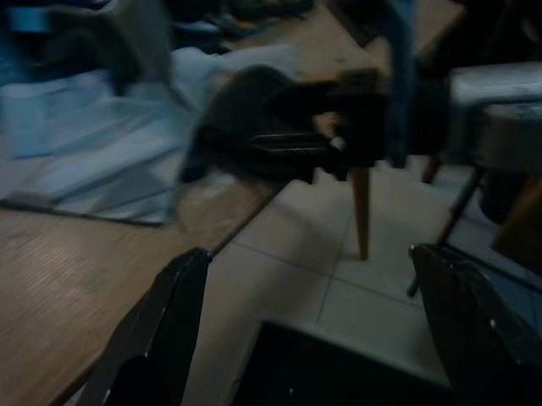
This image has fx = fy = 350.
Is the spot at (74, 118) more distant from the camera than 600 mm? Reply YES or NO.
NO
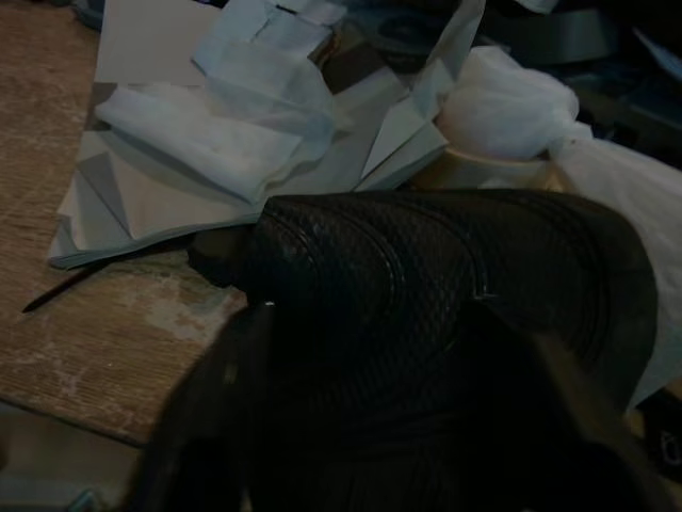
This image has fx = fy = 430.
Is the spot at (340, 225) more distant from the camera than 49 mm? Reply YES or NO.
YES
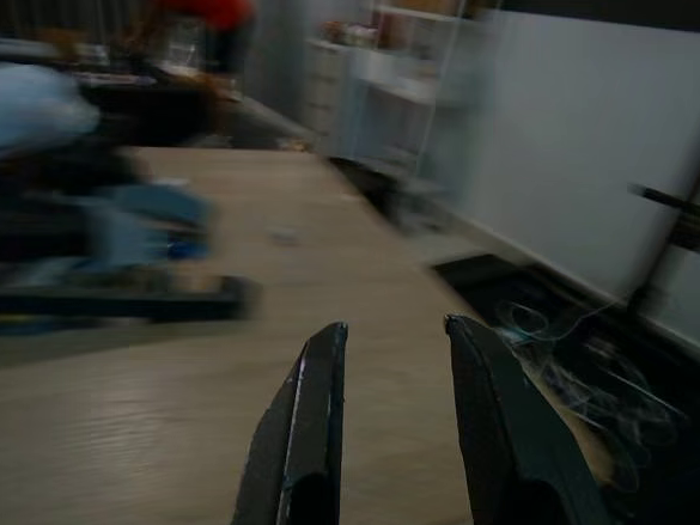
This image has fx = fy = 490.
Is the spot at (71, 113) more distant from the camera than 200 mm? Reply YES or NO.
YES
